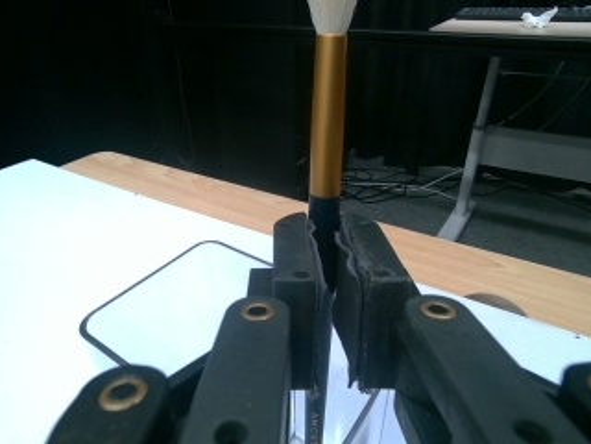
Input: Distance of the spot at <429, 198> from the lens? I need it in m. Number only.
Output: 1.87
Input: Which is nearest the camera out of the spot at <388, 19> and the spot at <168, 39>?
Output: spot at <168, 39>
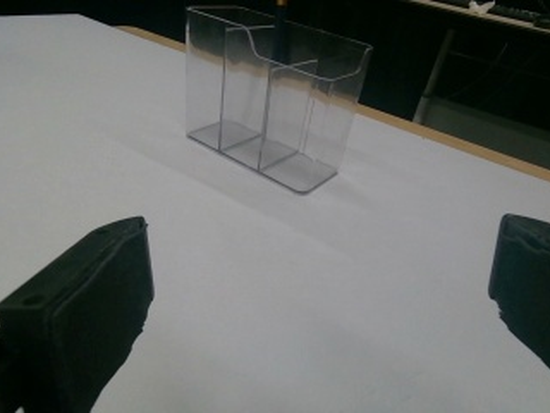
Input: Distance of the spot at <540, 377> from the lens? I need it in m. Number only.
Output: 0.18
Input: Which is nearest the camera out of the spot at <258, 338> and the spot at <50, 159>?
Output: spot at <258, 338>
